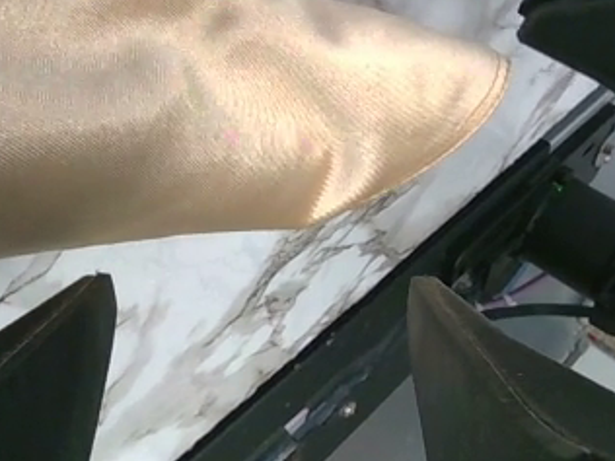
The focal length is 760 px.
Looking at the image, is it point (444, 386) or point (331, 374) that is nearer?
point (444, 386)

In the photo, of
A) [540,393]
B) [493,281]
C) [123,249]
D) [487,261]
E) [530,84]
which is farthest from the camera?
[493,281]

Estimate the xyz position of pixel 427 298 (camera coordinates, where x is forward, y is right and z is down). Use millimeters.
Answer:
(128, 20, 11)

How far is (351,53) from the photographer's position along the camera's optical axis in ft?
0.613

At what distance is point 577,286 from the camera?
477 millimetres

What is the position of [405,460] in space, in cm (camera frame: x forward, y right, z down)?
(64.2, 8.1, 19.0)

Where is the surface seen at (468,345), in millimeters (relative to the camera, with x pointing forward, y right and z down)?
(105, 22, 15)

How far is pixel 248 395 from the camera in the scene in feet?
1.109

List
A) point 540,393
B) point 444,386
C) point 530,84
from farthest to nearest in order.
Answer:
point 530,84 → point 444,386 → point 540,393

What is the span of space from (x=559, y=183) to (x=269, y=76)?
0.353 meters

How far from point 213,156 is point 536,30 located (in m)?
0.121

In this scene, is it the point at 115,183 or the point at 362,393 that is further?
the point at 362,393

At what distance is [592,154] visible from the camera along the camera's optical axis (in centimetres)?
53.8

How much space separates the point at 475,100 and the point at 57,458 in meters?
0.153

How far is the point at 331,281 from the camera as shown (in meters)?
0.338

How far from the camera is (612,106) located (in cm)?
53.1

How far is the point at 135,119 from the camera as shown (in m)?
0.146

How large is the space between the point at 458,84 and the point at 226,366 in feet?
0.505

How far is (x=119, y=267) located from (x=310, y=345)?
0.167m

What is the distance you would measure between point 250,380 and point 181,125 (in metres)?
0.194

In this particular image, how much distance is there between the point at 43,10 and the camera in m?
0.134

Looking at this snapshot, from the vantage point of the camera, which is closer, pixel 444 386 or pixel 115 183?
pixel 444 386

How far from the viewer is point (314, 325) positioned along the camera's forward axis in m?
0.353
